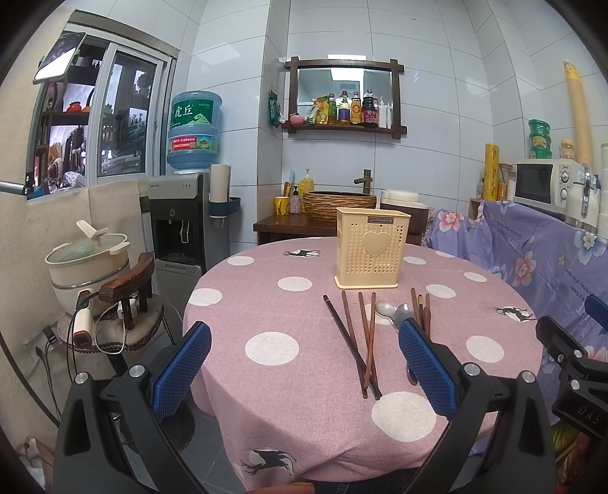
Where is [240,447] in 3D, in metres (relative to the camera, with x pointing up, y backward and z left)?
(-0.215, -0.188, 0.072)

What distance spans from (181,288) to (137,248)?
0.983 ft

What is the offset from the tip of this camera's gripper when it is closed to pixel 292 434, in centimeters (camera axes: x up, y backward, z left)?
(-13.1, -3.7, 1.1)

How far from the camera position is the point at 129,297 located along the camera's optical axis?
41.9 cm

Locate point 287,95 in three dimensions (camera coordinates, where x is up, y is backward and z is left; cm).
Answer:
(105.0, -128.0, 11.4)

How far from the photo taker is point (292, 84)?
123.3cm

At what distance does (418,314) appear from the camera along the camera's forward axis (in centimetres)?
35.9

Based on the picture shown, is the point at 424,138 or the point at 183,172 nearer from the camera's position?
the point at 183,172

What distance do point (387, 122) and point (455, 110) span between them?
0.545 meters

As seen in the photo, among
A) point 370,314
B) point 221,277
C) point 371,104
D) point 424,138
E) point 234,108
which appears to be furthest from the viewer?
point 424,138

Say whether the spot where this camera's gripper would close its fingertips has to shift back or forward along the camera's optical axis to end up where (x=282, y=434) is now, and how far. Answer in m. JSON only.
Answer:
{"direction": "forward", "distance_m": 0.039}

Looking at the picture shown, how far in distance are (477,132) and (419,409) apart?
5.647ft

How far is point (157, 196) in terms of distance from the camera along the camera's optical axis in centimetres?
90.3

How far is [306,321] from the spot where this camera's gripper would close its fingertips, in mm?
235

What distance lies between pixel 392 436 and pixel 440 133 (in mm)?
1608

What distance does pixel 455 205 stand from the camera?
1298 millimetres

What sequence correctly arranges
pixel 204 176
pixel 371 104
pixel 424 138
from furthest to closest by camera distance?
pixel 424 138 → pixel 371 104 → pixel 204 176

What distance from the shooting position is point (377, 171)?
1346mm

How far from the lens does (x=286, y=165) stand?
1442mm

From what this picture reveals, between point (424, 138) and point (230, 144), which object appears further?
point (424, 138)

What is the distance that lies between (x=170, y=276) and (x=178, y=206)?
357 millimetres

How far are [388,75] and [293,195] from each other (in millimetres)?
1054

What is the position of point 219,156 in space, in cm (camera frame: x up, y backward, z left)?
(51.8, -109.5, 44.9)

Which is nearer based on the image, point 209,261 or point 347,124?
point 209,261

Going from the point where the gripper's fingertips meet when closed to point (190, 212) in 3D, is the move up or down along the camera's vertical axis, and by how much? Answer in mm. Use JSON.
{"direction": "up", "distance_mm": 217}

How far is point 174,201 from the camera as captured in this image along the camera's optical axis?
0.899 metres

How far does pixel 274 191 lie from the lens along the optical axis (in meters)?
1.358
